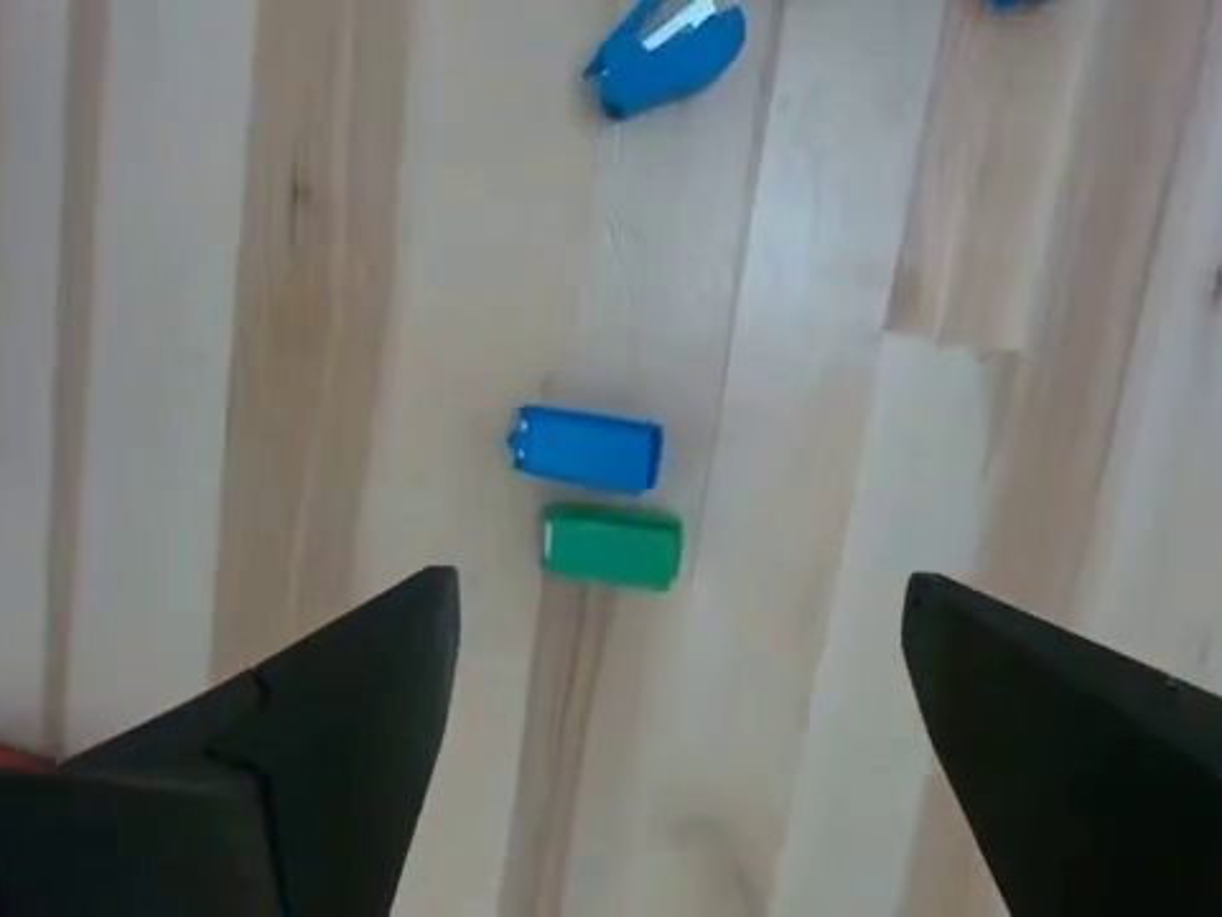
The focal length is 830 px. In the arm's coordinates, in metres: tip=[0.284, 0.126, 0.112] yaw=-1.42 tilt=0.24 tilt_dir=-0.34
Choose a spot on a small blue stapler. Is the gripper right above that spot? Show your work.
Small blue stapler: at (586, 447)
Where the gripper would land: (601, 472)
Error right in the picture: about -0.004 m
Error up in the picture: about 0.007 m
Picture right, in the arm's axes = (cos(yaw), sin(yaw)) = (cos(-1.42), sin(-1.42)) = (0.150, -0.989)
Picture up, in the arm's axes = (-sin(yaw), cos(yaw)) = (0.989, 0.150)
Move = error right * picture right + error up * picture up = -0.004 * (0.150, -0.989) + 0.007 * (0.989, 0.150) = (0.006, 0.005) m
New position = tip + move = (0.284, 0.126) + (0.006, 0.005) = (0.290, 0.131) m
Length of the move = sqrt(0.006^2 + 0.005^2) = 0.008 m
Lined up (within 0.02 m)? 0.008 < 0.02, so yes
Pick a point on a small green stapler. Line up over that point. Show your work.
Small green stapler: at (612, 546)
Where the gripper would land: (601, 472)
Error right in the picture: about 0.002 m
Error up in the picture: about -0.020 m
Picture right, in the arm's axes = (cos(yaw), sin(yaw)) = (cos(-1.42), sin(-1.42)) = (0.150, -0.989)
Picture up, in the arm's axes = (-sin(yaw), cos(yaw)) = (0.989, 0.150)
Move = error right * picture right + error up * picture up = 0.002 * (0.150, -0.989) + (-0.020) * (0.989, 0.150) = (-0.019, -0.005) m
New position = tip + move = (0.284, 0.126) + (-0.019, -0.005) = (0.265, 0.121) m
Length of the move = sqrt((-0.019)^2 + (-0.005)^2) = 0.01965 m
Already lined up (within 0.02 m)? 0.01965 < 0.02, so yes
